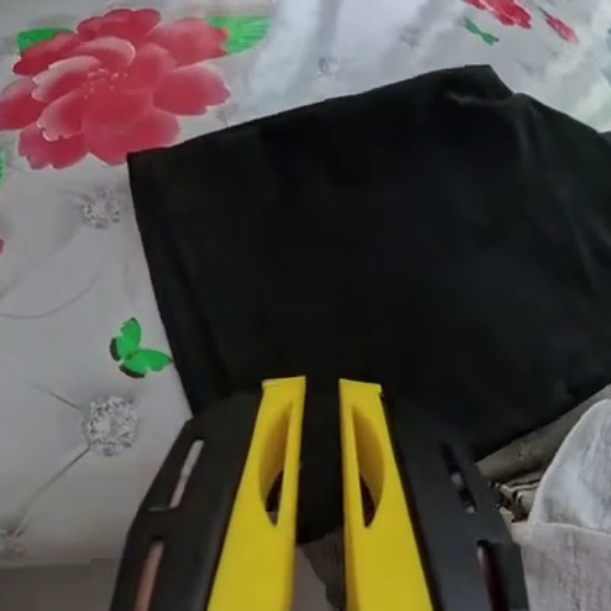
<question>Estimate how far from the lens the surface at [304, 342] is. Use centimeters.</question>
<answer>about 22.4 centimeters</answer>
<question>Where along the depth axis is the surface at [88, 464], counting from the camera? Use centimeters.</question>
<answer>about 18.4 centimeters</answer>
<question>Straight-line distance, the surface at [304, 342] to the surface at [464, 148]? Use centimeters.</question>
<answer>about 19.8 centimeters</answer>
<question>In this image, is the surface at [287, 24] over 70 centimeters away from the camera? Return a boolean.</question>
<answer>false</answer>
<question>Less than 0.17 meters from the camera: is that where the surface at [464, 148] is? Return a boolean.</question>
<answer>false</answer>
